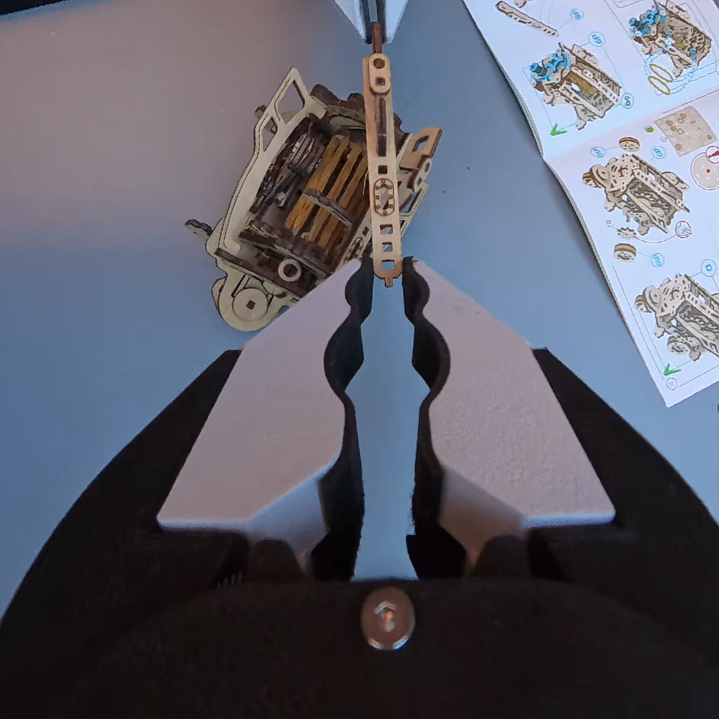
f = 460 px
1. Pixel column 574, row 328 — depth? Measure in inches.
9.4 inches.
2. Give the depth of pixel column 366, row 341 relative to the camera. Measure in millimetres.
235 millimetres.
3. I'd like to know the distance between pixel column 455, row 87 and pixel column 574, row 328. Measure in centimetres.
15.0 centimetres.
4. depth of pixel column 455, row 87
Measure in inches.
9.3 inches.
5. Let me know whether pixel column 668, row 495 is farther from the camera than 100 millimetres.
No.
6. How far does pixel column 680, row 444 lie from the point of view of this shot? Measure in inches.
9.4 inches.
